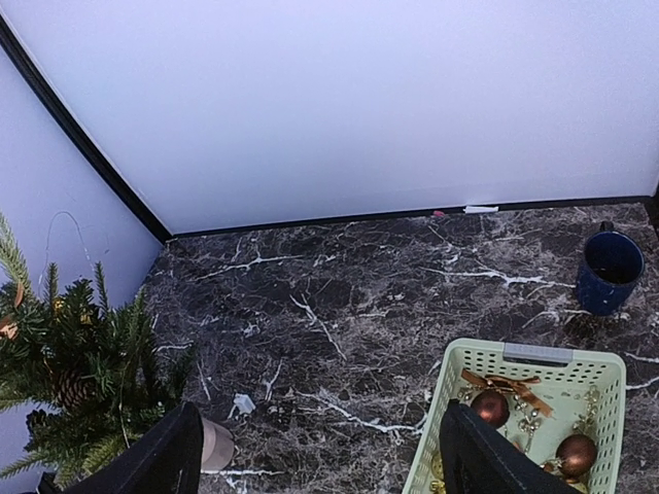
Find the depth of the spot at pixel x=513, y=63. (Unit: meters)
0.396
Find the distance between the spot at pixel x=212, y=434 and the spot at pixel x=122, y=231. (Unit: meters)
0.630
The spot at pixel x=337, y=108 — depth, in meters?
0.539
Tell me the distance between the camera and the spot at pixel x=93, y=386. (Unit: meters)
0.250
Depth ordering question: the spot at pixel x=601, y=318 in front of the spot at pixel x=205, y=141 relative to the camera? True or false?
True
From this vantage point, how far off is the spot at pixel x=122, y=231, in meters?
0.836
